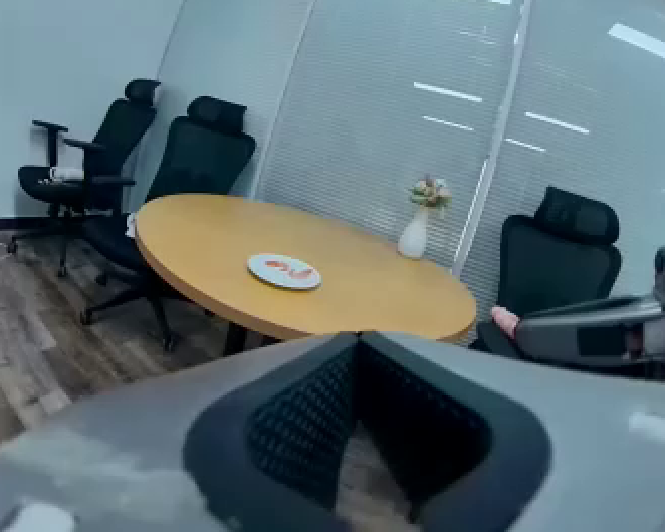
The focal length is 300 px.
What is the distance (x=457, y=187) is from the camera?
117.9 cm

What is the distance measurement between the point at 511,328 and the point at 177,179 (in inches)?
62.03

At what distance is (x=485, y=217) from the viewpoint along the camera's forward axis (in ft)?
3.83

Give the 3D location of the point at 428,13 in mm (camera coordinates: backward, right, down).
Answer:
(-998, 442, -1106)

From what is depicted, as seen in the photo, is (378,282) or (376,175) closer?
(378,282)

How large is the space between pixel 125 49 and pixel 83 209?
1062mm

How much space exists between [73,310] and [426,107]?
185.0cm

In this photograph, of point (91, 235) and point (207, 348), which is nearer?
point (91, 235)

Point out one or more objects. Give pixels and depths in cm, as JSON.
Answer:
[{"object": "plate", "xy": [284, 272], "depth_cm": 62.7}]

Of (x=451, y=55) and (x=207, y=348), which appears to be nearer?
(x=451, y=55)

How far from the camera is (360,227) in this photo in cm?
136.7

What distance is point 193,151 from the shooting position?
4.615ft

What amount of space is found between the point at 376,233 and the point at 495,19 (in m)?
1.12

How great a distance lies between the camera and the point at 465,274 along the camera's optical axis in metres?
1.25

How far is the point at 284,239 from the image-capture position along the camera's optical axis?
845mm

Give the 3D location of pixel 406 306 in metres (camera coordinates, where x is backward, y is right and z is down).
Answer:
(-0.663, 0.158, 0.090)

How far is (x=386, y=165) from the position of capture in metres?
1.26

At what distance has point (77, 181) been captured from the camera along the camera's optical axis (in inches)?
53.57
